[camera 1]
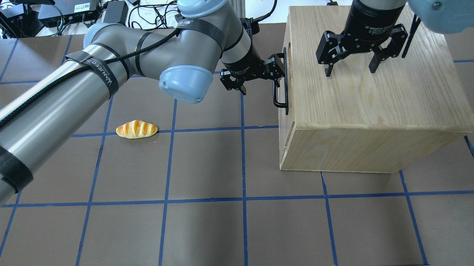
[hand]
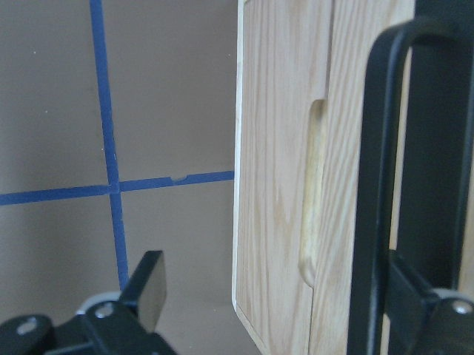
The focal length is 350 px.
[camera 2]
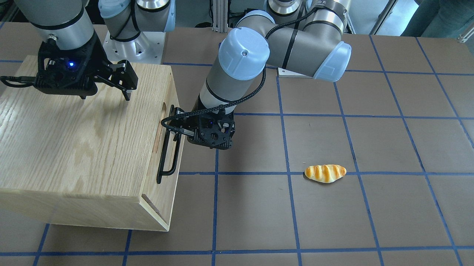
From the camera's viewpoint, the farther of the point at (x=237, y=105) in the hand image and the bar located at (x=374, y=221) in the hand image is the point at (x=237, y=105) in the hand image.
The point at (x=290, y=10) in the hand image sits 9.4 inches from the camera.
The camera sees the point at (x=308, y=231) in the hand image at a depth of 9.2 inches.
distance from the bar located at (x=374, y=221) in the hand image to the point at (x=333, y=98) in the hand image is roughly 3.6 inches
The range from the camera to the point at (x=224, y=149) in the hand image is 14.1 inches.
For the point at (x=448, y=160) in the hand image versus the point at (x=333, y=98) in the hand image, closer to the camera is the point at (x=448, y=160) in the hand image.
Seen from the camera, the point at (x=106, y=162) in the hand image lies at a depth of 12.6 inches.
